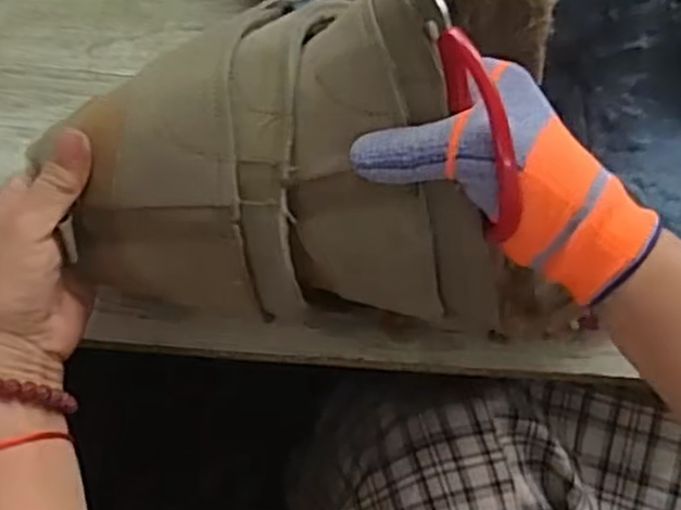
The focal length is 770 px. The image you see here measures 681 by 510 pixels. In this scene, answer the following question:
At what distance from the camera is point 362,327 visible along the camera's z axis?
1.506ft

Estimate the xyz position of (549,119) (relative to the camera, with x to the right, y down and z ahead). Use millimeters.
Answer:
(92, -60, 341)

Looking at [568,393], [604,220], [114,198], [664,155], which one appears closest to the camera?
[604,220]

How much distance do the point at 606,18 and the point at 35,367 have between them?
0.33 m

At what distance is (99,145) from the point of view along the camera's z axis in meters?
0.36

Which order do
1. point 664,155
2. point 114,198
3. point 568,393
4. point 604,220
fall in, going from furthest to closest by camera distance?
1. point 568,393
2. point 664,155
3. point 114,198
4. point 604,220

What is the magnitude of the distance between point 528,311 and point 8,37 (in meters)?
0.42

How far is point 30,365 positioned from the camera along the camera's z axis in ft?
1.18

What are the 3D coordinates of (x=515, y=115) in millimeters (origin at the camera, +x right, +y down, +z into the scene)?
(75, -60, 333)

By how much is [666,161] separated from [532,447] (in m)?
0.18

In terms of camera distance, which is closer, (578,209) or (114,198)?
(578,209)

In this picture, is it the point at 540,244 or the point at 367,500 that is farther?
the point at 367,500

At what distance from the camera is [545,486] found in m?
0.48

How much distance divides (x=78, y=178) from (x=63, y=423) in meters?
0.12

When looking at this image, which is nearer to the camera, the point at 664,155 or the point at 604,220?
the point at 604,220

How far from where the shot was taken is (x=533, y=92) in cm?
35.0

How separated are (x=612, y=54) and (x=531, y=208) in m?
0.13

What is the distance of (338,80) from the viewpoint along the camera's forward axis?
1.149 ft

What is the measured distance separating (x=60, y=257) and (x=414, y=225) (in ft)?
0.55

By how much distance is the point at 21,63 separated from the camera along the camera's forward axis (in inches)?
21.44

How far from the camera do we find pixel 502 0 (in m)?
0.37

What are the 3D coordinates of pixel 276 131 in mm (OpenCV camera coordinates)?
(-30, -57, 352)

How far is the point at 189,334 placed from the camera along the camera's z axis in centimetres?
46.0
